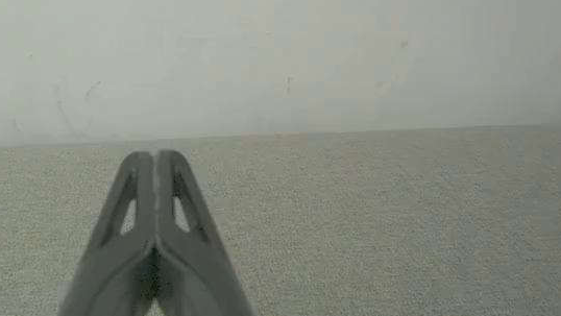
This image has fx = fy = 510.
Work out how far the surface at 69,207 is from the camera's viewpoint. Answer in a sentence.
The camera sees the surface at 69,207 at a depth of 350 mm.

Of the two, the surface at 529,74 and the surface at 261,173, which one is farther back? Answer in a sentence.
Checking the surface at 529,74 against the surface at 261,173, the farther from the camera turns out to be the surface at 529,74.

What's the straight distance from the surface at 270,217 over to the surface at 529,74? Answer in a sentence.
Measured in 3D, the distance from the surface at 270,217 to the surface at 529,74 is 454 mm.

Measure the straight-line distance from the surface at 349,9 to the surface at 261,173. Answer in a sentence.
The estimated distance from the surface at 261,173 to the surface at 349,9 is 254 mm.

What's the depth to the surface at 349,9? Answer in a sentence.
The camera is separated from the surface at 349,9 by 574 mm.

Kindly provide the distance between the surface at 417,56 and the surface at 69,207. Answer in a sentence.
In the real scene, the surface at 417,56 and the surface at 69,207 are separated by 435 mm, point to point.

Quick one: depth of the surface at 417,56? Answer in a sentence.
By my estimate, the surface at 417,56 is 626 mm from the camera.

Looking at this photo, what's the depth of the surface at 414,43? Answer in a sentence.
The z-distance from the camera to the surface at 414,43 is 615 mm.

